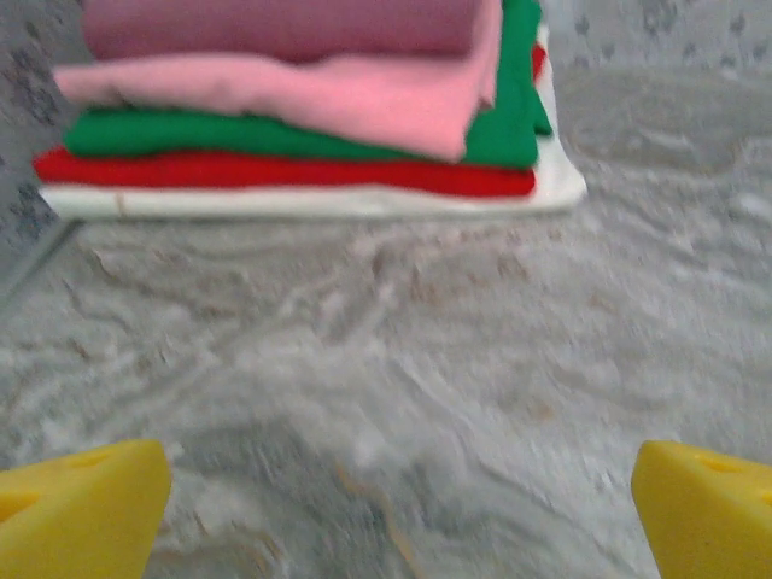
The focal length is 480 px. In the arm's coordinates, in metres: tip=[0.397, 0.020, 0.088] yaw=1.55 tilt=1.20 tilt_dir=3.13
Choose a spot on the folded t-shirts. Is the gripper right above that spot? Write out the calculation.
Folded t-shirts: at (303, 109)
Spot straight below the gripper: (408, 563)
Gap right in the picture ≈ -0.044 m
Gap up in the picture ≈ 0.170 m
Picture right, in the arm's axes = (cos(yaw), sin(yaw)) = (cos(1.55), sin(1.55)) = (0.021, 1.000)
Picture up, in the arm's axes = (-sin(yaw), cos(yaw)) = (-1.000, 0.021)
Move = gap right × picture right + gap up × picture up = -0.044 × (0.021, 1.000) + 0.170 × (-1.000, 0.021) = (-0.171, -0.040) m
Goal = tip + move = (0.397, 0.020) + (-0.171, -0.040) = (0.226, -0.020) m
Distance to move = √((-0.171)² + (-0.040)²) = 0.176 m
Lined up (within 0.02 m)? 0.176 ≥ 0.02, so no
